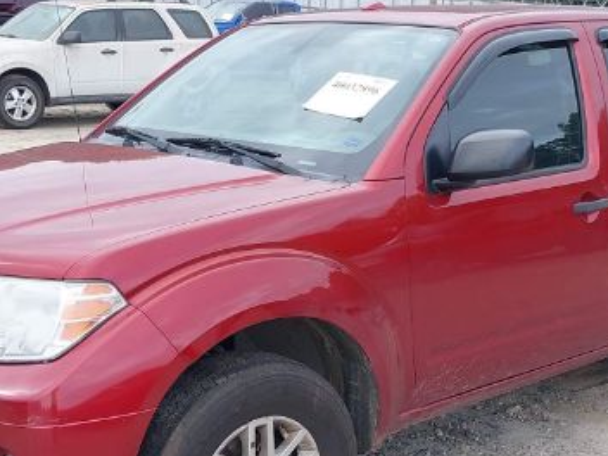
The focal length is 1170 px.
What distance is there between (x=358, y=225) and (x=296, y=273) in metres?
0.32

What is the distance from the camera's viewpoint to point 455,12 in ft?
15.5

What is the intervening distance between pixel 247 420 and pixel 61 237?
0.76 m

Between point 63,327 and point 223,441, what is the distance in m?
0.58

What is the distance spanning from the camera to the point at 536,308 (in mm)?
4453

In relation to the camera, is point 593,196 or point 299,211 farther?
point 593,196

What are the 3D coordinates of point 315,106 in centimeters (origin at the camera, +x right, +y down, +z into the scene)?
(4, -45, 438)

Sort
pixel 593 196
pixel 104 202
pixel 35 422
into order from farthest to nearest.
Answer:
pixel 593 196
pixel 104 202
pixel 35 422

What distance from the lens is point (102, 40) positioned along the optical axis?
16.7 m

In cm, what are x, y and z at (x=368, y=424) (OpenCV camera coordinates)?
(22, 67, 401)

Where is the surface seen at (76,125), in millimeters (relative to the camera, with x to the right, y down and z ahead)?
(-3218, -1454, 17131)

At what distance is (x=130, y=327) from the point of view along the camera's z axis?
3.29 m

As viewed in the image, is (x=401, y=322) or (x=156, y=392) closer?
(x=156, y=392)

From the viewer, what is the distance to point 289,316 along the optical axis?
365 centimetres

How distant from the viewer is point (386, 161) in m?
3.99

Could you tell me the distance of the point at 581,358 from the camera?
15.7 feet

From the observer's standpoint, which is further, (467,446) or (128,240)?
(467,446)

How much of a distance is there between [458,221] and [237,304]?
1.01 meters

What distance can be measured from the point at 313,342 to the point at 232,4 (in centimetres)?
3131

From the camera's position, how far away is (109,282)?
10.8 ft

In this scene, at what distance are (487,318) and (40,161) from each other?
5.71ft

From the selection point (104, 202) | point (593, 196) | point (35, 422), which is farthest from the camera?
point (593, 196)

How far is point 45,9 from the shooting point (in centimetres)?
1700
